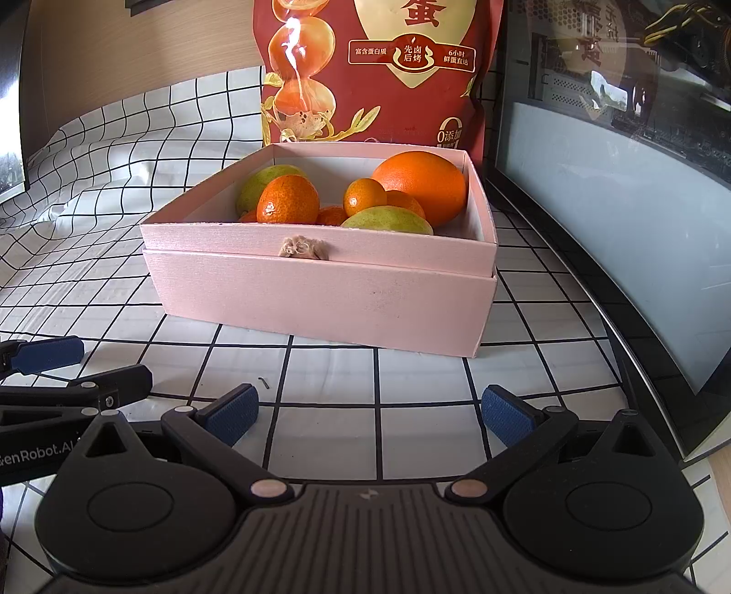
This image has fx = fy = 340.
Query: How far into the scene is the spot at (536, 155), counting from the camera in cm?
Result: 25.3 centimeters
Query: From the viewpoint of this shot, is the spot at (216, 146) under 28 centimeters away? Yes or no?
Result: No
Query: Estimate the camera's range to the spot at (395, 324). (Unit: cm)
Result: 16.8 centimeters
